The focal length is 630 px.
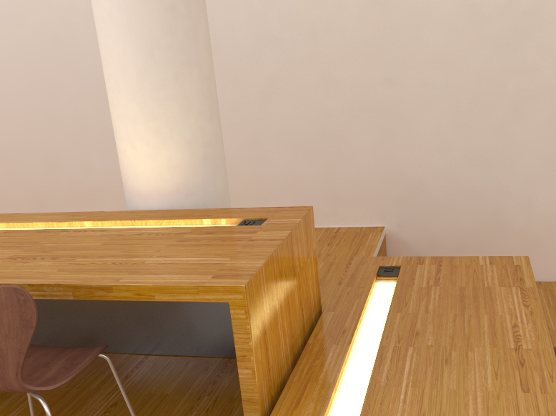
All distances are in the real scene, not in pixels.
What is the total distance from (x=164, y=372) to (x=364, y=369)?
91cm

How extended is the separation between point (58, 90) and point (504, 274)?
3295 millimetres

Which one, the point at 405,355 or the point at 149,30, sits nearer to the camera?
the point at 405,355

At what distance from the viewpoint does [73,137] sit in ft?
14.8

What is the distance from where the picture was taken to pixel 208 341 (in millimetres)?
2511

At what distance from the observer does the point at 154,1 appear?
2.30 m

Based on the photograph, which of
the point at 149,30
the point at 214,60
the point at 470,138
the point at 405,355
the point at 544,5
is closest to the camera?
the point at 405,355

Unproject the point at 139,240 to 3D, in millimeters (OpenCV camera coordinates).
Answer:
(-446, 105, 2063)

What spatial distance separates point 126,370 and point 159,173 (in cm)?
79

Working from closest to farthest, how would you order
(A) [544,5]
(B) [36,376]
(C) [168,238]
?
(B) [36,376] → (C) [168,238] → (A) [544,5]

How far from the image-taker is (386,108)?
3.86 m

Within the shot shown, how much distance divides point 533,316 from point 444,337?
0.34 metres

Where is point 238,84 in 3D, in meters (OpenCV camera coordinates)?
(-0.25, -0.79, 4.08)

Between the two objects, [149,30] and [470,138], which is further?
[470,138]

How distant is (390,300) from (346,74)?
1.89 metres

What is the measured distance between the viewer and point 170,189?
2457 mm

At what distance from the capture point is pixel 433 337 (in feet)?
6.57

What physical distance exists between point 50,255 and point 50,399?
67cm

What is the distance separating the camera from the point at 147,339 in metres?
2.59

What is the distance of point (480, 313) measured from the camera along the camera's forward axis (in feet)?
7.01

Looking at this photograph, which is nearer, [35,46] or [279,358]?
[279,358]

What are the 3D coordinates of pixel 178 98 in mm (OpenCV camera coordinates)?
(-370, -406, 2391)

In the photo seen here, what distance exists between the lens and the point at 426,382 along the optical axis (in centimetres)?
174
